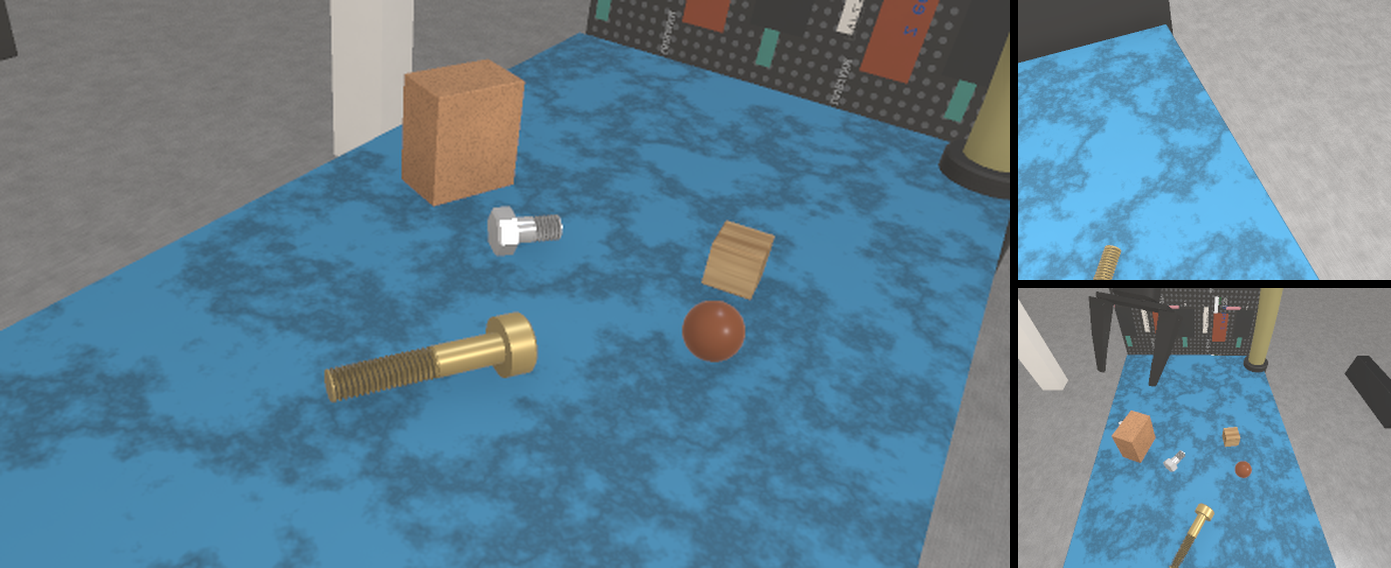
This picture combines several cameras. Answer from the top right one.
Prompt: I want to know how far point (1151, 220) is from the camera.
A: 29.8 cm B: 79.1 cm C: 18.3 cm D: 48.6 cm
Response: D

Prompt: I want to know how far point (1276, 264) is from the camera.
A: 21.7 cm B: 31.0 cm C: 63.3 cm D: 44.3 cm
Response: D

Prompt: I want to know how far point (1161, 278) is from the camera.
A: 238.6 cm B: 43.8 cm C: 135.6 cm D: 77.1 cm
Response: B

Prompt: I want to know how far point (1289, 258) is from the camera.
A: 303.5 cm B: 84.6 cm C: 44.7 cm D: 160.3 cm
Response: C

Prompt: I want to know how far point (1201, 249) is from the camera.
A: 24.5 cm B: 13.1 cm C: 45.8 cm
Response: C

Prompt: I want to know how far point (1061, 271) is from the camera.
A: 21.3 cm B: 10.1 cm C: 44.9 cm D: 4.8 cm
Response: C

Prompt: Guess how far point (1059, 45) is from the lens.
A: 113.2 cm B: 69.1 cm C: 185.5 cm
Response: B

